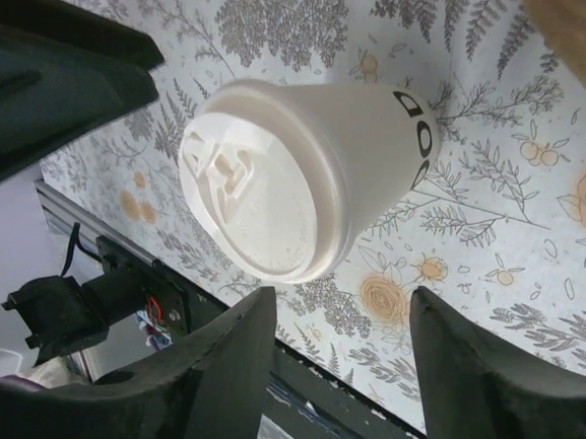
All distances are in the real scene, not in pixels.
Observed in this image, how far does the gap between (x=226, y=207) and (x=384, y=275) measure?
0.153m

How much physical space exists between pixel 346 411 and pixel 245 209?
286 mm

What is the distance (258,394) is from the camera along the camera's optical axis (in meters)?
0.131

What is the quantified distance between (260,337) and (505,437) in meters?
0.082

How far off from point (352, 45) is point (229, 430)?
0.756 ft

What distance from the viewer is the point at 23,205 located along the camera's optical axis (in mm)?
767

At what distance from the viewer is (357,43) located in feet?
0.858

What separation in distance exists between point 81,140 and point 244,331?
1.790 ft

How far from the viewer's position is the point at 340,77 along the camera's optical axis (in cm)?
27.9

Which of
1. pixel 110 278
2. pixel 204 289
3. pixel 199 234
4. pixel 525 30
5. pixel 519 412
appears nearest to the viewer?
pixel 519 412

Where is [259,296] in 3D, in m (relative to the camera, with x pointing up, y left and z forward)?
(-0.023, 0.010, 0.133)

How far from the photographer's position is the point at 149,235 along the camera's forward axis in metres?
0.548

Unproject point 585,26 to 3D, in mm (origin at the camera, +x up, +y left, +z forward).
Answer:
(64, -96, 135)

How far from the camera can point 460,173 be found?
24.3cm

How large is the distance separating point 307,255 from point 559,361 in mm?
178

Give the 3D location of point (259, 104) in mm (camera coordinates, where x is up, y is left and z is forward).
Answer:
(42, 12, 165)

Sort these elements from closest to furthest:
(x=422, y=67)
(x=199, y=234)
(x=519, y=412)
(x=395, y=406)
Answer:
(x=519, y=412), (x=422, y=67), (x=395, y=406), (x=199, y=234)

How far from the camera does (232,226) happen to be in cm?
20.3

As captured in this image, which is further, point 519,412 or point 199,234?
point 199,234

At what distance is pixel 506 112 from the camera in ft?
0.704

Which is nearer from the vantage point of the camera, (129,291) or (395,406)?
(395,406)

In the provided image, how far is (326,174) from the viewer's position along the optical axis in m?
0.159

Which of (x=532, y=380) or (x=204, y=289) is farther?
(x=204, y=289)
